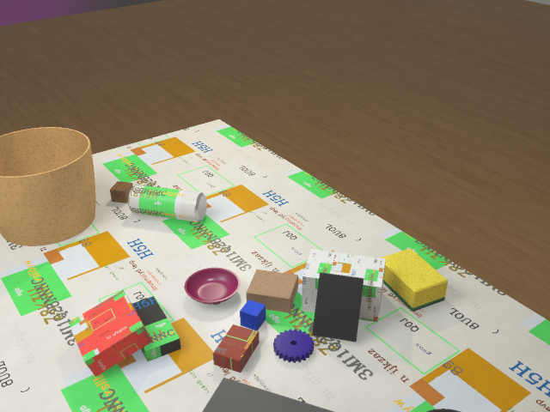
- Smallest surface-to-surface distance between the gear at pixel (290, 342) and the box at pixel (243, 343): 2.1 cm
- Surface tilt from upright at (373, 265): 90°
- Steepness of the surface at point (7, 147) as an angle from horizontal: 88°
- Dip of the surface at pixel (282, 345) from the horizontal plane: 0°
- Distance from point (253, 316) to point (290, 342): 6.4 cm
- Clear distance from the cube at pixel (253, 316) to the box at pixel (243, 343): 2.0 cm
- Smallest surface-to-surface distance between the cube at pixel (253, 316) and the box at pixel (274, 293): 1.4 cm
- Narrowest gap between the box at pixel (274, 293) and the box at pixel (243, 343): 6.2 cm
